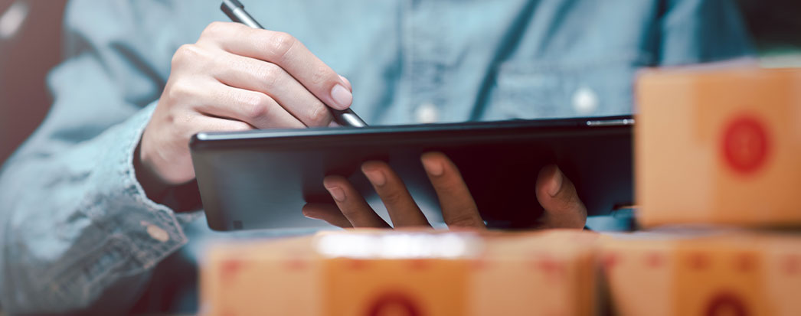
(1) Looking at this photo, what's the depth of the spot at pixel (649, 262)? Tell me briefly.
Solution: Somewhere near 27 centimetres.
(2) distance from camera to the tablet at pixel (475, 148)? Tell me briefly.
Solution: That's 36 centimetres.
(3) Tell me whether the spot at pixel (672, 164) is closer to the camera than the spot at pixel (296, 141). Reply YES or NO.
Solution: YES.
